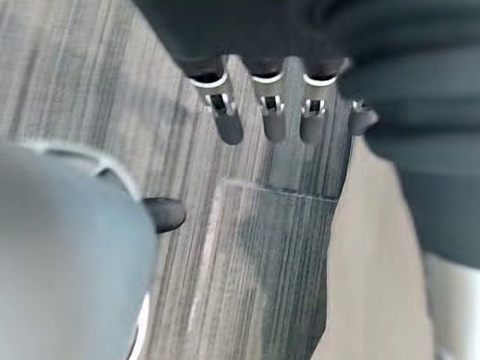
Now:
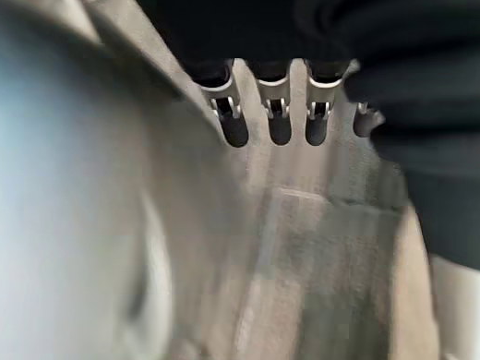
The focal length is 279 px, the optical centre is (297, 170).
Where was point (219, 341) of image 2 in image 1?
[167, 324]
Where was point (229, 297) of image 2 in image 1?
[176, 284]
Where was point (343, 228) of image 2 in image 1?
[283, 214]
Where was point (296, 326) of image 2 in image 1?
[241, 302]
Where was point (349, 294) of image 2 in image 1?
[287, 270]
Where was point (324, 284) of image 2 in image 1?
[266, 264]
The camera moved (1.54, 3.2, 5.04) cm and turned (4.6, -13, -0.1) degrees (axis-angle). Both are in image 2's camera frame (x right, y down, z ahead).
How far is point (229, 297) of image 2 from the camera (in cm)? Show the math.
Match in image 1: (176, 284)
Lens distortion: small
Without the rotation = (176, 284) rotated by (-4.6, 13, 0.1) degrees = (243, 302)
Parallax in x = 243 - 229 = 14 px
Pixels from centre = 243 - 297 = -54 px
Depth = (focal length * move right - pixels from centre * move ahead) / parallax = (279 * 1.54 - (-54) * 5.04) / 14 = (429.66 - (-272.16)) / 14 = 701.82 / 14 = 50.1 cm
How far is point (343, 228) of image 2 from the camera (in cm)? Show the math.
Match in image 1: (283, 214)
Lens distortion: small
Without the rotation = (283, 214) rotated by (-4.6, 13, 0.1) degrees = (347, 238)
Parallax in y = 238 - 228 = 10 px
Pixels from centre = 238 - 170 = 68 px
Depth = (focal length * move down - pixels from centre * move ahead) / parallax = (279 * 3.2 - 68 * 5.04) / 10 = (892.8 - 342.72) / 10 = 550.08 / 10 = 55.0 cm
